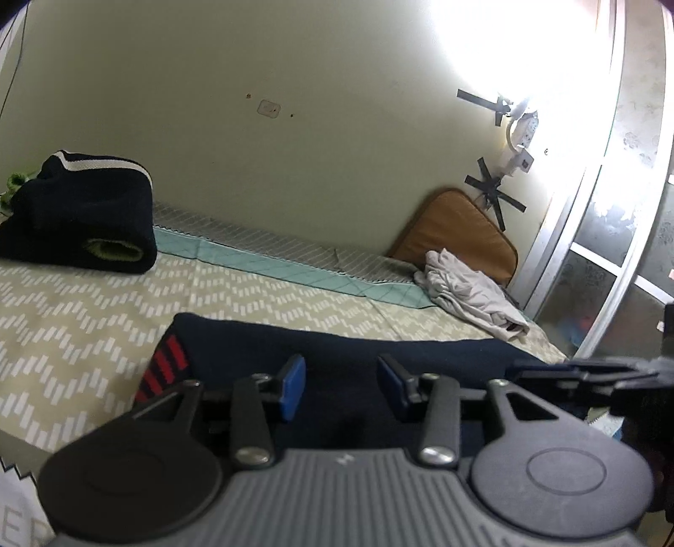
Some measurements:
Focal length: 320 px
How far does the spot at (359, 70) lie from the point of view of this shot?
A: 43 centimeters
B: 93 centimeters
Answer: A
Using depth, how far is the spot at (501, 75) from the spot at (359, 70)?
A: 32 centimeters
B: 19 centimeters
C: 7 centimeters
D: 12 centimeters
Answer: A
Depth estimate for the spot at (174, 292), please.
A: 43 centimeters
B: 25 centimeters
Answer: B
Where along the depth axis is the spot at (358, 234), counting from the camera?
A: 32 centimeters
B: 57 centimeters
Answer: B
